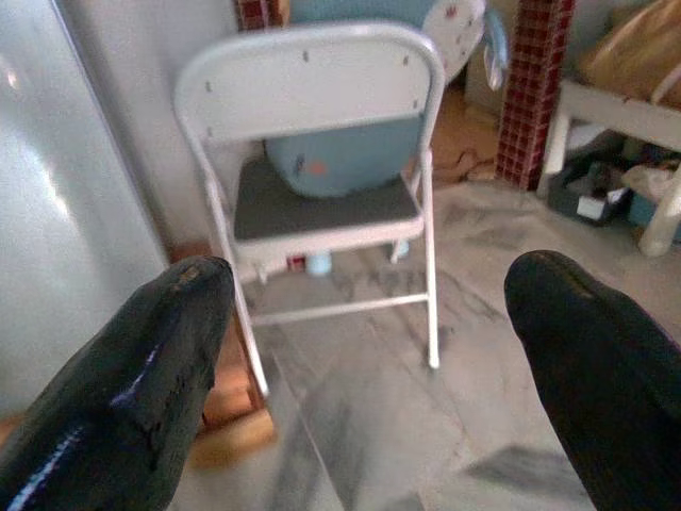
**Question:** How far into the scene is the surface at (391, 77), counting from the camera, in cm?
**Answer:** 66.4 cm, roughly.

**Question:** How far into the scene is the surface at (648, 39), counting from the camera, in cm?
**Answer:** 106.1 cm, roughly.

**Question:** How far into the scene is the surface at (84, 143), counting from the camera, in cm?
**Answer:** 61.6 cm, roughly.

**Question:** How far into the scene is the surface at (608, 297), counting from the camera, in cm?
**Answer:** 7.4 cm, roughly.

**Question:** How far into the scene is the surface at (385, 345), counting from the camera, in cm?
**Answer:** 107.2 cm, roughly.

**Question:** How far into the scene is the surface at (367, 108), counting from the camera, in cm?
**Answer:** 71.4 cm, roughly.

